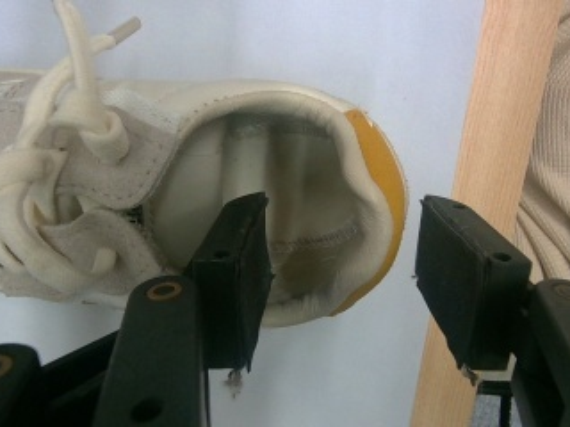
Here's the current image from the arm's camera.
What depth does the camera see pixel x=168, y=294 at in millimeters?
Close to 70mm.

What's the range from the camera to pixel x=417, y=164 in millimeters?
149mm, roughly.

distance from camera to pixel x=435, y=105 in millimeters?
Roughly 144mm from the viewpoint.

